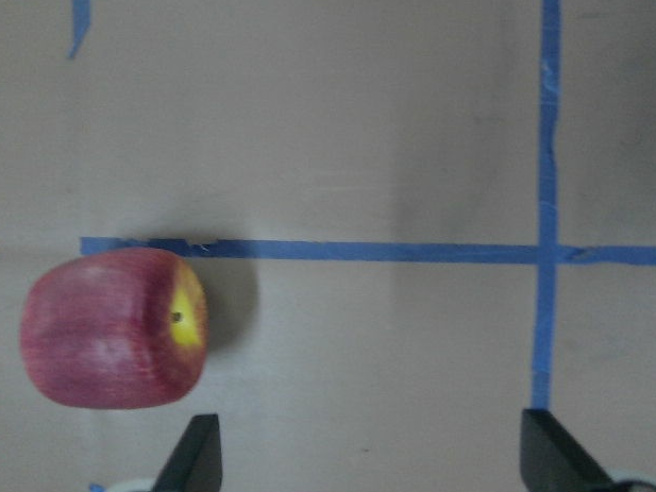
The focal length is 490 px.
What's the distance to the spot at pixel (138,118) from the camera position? 26 centimetres
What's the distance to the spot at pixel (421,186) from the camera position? 26 centimetres
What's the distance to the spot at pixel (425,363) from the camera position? 26 centimetres
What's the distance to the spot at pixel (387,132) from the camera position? 25 centimetres
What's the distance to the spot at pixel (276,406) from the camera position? 27 centimetres
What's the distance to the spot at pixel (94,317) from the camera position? 21 centimetres
